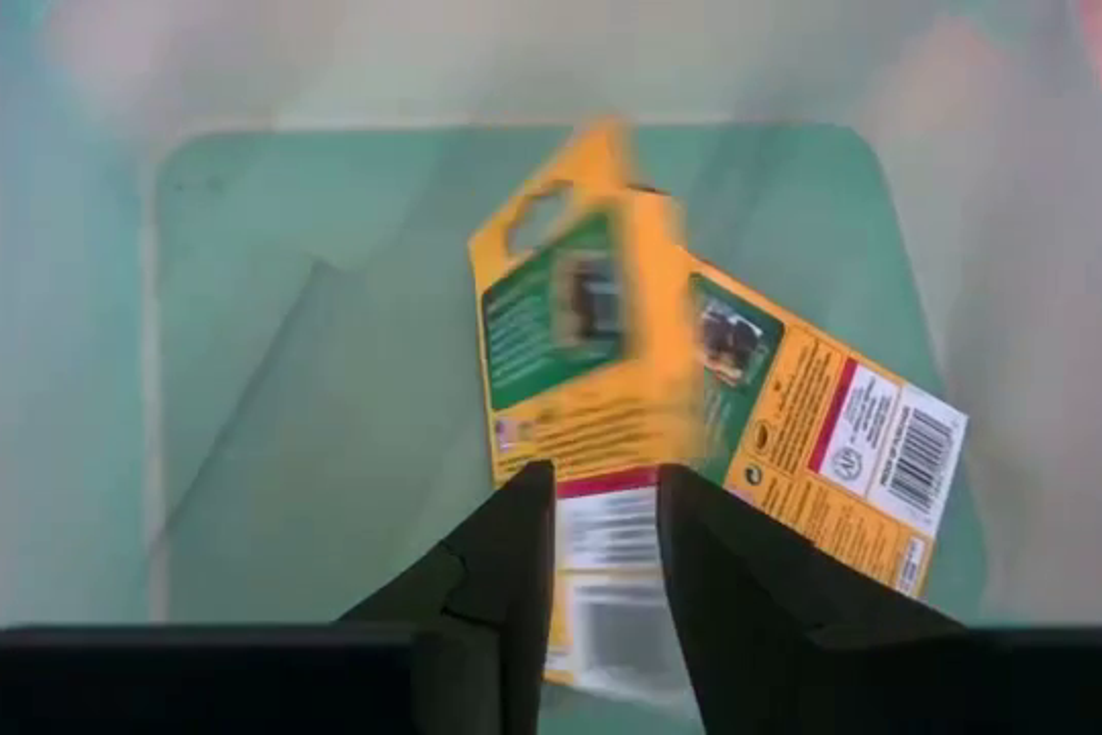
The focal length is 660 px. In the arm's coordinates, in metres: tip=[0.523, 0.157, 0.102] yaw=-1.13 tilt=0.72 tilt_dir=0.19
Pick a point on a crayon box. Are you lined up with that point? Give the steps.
Crayon box: pixel (572, 368)
Where the gripper would land, going straight down: (584, 502)
Error right in the picture ≈ -0.002 m
Error up in the picture ≈ 0.026 m
Picture right, in the arm's axes = (cos(yaw), sin(yaw)) = (cos(-1.13), sin(-1.13)) = (0.427, -0.904)
Picture up, in the arm's axes = (-sin(yaw), cos(yaw)) = (0.904, 0.427)
Move = error right × picture right + error up × picture up = -0.002 × (0.427, -0.904) + 0.026 × (0.904, 0.427) = (0.023, 0.013) m
Target = tip + move = (0.523, 0.157) + (0.023, 0.013) = (0.546, 0.170) m
Distance to move = √(0.023² + 0.013²) = 0.026 m
Lined up (within 0.02 m)? 0.026 ≥ 0.02, so no
